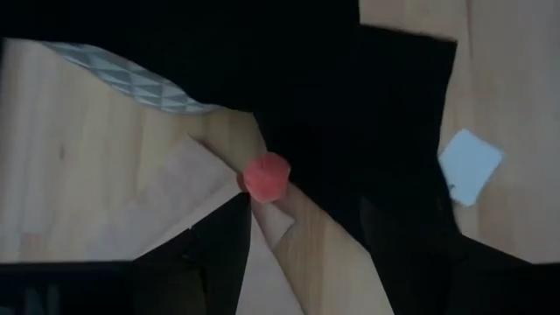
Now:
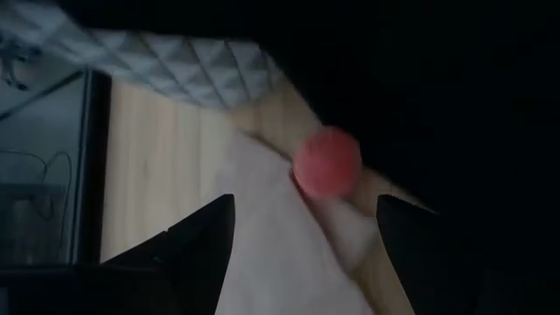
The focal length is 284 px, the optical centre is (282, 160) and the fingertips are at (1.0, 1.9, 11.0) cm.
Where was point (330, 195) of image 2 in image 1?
[267, 200]
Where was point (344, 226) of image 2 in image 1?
[272, 220]
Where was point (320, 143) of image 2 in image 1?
[271, 166]
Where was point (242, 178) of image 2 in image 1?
[189, 177]
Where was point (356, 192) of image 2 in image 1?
[283, 199]
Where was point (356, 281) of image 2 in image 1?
[276, 257]
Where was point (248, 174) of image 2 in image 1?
[196, 174]
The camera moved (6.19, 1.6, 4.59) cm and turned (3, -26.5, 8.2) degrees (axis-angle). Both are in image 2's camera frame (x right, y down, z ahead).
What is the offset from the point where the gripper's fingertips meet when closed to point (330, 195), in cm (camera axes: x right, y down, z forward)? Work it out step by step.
Same point in image 1: (267, 200)
Lens distortion: small
Without the rotation = (267, 200) rotated by (-3, 26.5, -8.2) degrees = (413, 212)
Disparity in x = 413 − 330 = 83 px
Pixels from centre = 413 − 282 = 131 px
Depth = (focal length × move right − pixels from centre × move ahead) / disparity = (284 × 6.19 − 131 × 4.59) / 83 = (1757.96 − 601.29) / 83 = 1156.67 / 83 = 13.9 cm
Right of the camera = (x − centre x) × depth / focal length = (330 − 282) × 13.9 / 284 = 2.3 cm
Down from the camera = (y − centre y) × depth / focal length = (195 − 160) × 13.9 / 284 = 1.7 cm
Offset = (right, down, depth) − fingertips = (2.3, 1.7, 13.9) − (1.0, 1.9, 11.0) = (1.3, -0.2, 2.9) cm
Would closing now pinch that exact spot? no
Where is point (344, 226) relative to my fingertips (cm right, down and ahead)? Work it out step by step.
Same point in image 1: (272, 220)
Lens distortion: small
Without the rotation = (272, 220) rotated by (-3, 26.5, -8.2) degrees = (423, 234)
Disparity in x = 423 − 344 = 79 px
Pixels from centre = 423 − 282 = 141 px
Depth = (focal length × move right − pixels from centre × move ahead) / disparity = (284 × 6.19 − 141 × 4.59) / 79 = (1757.96 − 647.19) / 79 = 1110.77 / 79 = 14.1 cm
Right of the camera = (x − centre x) × depth / focal length = (344 − 282) × 14.1 / 284 = 3.1 cm
Down from the camera = (y − centre y) × depth / focal length = (226 − 160) × 14.1 / 284 = 3.3 cm
Offset = (right, down, depth) − fingertips = (3.1, 3.3, 14.1) − (1.0, 1.9, 11.0) = (2.1, 1.4, 3.1) cm
Would closing now pinch that exact spot? no
